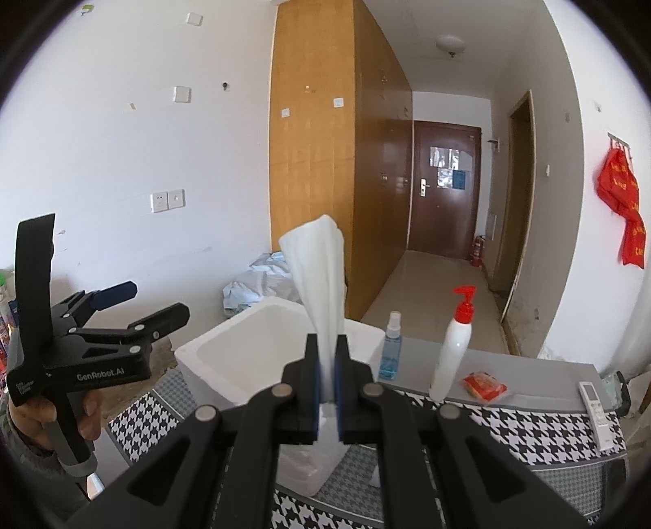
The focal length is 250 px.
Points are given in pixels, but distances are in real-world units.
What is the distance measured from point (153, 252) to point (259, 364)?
92.1cm

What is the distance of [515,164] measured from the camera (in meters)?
1.793

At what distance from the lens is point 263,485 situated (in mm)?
40

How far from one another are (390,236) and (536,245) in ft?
4.741

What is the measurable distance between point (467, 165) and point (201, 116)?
3.414m

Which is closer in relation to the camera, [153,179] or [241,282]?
[153,179]

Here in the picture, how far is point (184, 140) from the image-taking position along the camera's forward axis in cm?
91.1

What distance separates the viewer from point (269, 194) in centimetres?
157.2

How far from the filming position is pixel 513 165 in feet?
5.959

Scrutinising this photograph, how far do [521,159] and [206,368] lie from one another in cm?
288.7

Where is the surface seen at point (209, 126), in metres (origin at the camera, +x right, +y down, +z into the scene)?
(-0.597, -0.771, 1.006)

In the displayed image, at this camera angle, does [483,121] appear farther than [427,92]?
No

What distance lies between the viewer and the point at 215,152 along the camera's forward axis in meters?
1.099

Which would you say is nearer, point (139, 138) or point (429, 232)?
point (139, 138)

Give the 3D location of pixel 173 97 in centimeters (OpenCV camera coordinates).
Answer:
(-70.0, -82.5, 76.3)

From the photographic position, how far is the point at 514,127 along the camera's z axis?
1.642 metres

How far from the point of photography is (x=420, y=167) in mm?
3248

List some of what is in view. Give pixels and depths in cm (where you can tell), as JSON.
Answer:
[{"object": "red packet", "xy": [484, 385], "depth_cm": 34.2}, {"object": "remote", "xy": [594, 407]}, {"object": "white folded cloth", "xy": [322, 281], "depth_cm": 13.7}, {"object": "blue spray bottle", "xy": [392, 346], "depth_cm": 39.4}]
